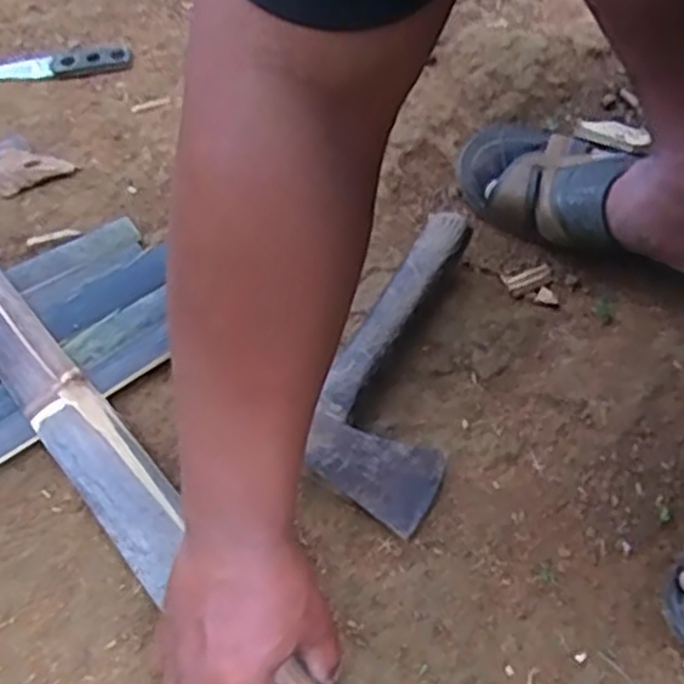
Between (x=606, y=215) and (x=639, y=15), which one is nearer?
(x=639, y=15)

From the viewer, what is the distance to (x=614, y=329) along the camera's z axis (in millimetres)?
640

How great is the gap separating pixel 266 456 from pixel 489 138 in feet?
1.51

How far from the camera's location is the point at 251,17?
0.936 ft

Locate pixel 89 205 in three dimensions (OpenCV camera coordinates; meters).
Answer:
(-0.223, -0.119, 0.683)

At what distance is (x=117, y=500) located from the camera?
0.49 m

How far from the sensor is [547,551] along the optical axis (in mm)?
515

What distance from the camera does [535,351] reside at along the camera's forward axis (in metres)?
0.61

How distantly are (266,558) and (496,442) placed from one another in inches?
9.07

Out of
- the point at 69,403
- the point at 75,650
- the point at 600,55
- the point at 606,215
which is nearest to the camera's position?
the point at 75,650

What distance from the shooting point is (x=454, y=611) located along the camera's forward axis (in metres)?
0.49

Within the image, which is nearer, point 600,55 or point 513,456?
point 513,456

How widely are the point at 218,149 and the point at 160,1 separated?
64.8 cm

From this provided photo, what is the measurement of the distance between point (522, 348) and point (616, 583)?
193mm

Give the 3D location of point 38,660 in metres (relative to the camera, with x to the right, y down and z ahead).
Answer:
(-0.193, 0.202, 0.459)

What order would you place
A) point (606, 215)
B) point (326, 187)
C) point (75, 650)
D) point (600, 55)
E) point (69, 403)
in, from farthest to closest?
1. point (600, 55)
2. point (606, 215)
3. point (69, 403)
4. point (75, 650)
5. point (326, 187)

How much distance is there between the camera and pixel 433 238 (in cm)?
62.9

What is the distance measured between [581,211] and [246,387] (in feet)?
1.32

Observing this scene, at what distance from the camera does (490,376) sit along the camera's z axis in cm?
59.4

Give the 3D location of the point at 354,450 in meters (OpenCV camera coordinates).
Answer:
(0.009, 0.076, 0.529)

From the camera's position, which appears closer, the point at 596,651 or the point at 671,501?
the point at 596,651

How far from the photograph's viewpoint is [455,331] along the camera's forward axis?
2.008 ft

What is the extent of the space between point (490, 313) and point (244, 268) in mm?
345
